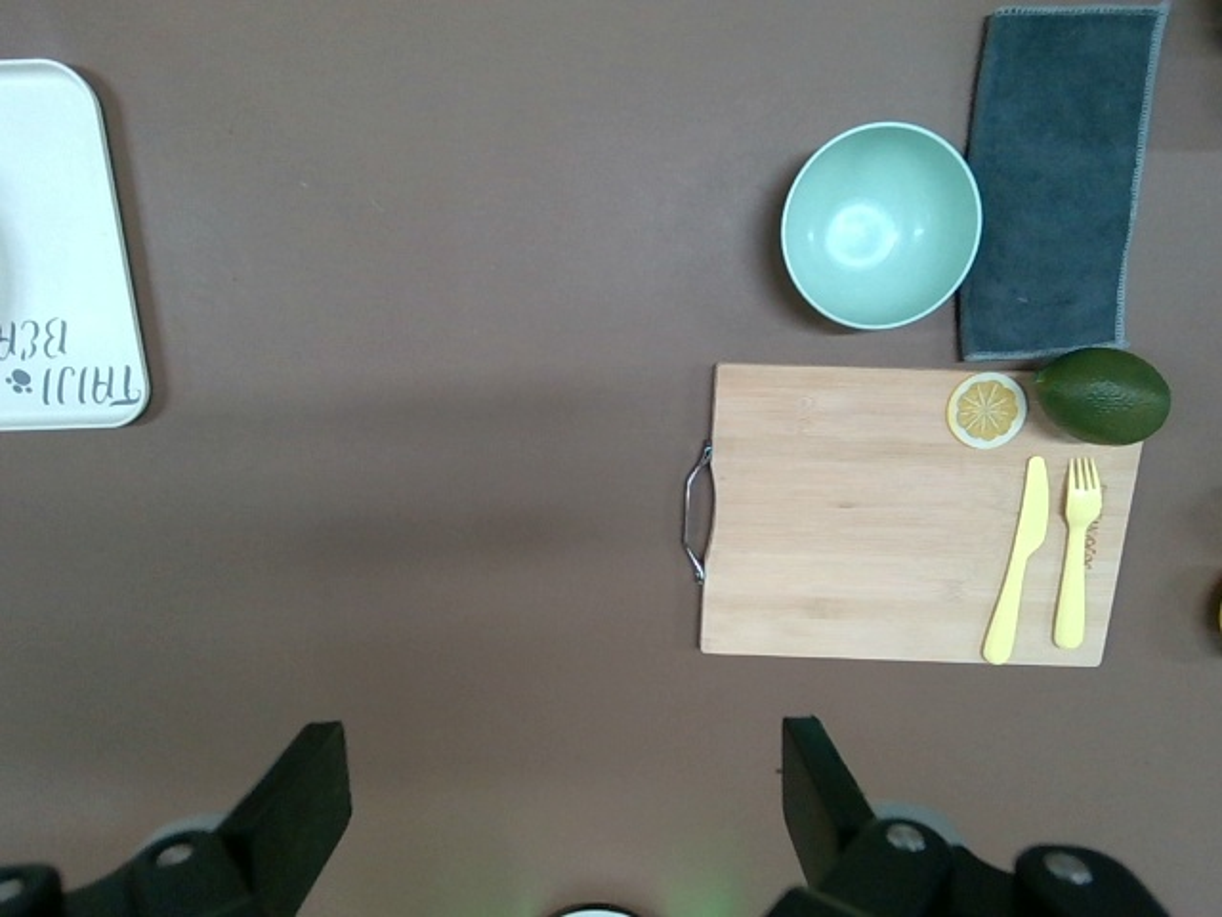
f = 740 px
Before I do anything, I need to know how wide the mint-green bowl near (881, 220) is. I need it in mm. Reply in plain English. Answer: The mint-green bowl near (881, 220) is approximately 132 millimeters in width.
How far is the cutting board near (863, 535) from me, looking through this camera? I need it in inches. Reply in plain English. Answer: The camera sees the cutting board near (863, 535) at a depth of 22.9 inches.
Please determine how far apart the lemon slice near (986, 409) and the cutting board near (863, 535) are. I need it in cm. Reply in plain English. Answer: The Euclidean distance from the lemon slice near (986, 409) to the cutting board near (863, 535) measures 13.1 centimeters.
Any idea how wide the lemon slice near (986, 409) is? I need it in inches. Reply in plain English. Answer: The width of the lemon slice near (986, 409) is 2.3 inches.
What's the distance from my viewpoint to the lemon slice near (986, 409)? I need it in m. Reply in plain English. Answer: Seen from the camera, the lemon slice near (986, 409) lies at a depth of 0.555 meters.
